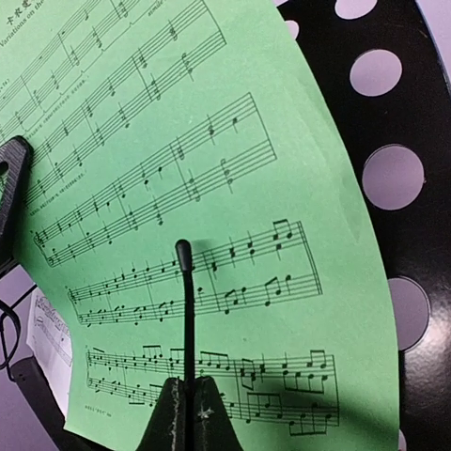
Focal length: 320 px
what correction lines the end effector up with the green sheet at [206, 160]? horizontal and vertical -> 0.6 cm to the right / 6.0 cm up.
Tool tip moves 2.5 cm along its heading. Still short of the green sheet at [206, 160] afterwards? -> Yes.
